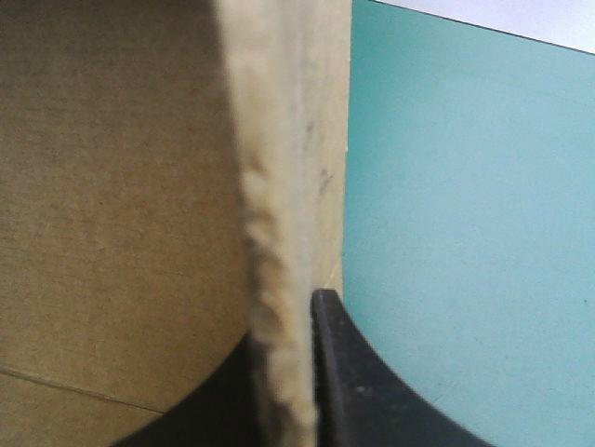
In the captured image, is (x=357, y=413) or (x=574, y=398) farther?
(x=574, y=398)

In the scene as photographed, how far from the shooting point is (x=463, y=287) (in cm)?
34.3

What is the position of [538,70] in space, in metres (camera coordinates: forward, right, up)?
(0.403, 0.211, 0.114)

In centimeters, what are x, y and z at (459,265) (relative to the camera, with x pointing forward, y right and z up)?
(34.9, 12.4, -4.8)

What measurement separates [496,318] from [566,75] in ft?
0.723

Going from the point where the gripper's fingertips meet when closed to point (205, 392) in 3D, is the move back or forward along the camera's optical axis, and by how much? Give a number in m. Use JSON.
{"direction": "back", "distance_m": 0.049}

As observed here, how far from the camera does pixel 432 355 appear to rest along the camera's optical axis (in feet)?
1.078

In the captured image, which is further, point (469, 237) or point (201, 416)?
point (469, 237)

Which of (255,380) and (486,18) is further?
(486,18)

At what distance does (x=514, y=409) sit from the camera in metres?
0.308

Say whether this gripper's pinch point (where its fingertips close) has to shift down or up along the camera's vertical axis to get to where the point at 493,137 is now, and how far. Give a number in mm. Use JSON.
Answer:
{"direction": "up", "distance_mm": 86}

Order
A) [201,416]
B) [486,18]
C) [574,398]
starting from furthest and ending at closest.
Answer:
[486,18], [574,398], [201,416]

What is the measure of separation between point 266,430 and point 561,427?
0.316 meters

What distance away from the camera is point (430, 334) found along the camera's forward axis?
0.334 m

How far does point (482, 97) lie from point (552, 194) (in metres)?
0.102

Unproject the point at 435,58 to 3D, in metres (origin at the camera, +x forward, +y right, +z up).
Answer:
(0.425, 0.128, 0.132)

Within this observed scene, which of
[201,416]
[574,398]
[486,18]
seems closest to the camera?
[201,416]

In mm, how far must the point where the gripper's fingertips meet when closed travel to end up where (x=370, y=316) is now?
237

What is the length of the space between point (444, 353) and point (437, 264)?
0.065m

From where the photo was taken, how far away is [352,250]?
36.9cm

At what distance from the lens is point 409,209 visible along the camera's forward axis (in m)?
0.375

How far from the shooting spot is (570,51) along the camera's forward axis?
40.6cm

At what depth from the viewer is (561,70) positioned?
40.0cm

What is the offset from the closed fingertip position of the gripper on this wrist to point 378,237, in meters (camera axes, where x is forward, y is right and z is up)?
(0.247, 0.065, 0.003)

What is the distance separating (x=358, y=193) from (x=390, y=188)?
0.027m

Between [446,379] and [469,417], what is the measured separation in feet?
0.087

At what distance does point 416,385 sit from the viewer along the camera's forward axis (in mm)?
323
